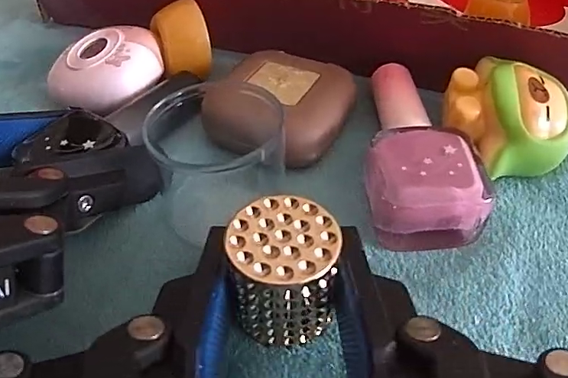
Which one is more in the foreground, the green toy located at column 519, row 117 or the gold studded cylinder?
gold studded cylinder
Measure the width of the gold studded cylinder from the image. (Unit: inches)
0.9
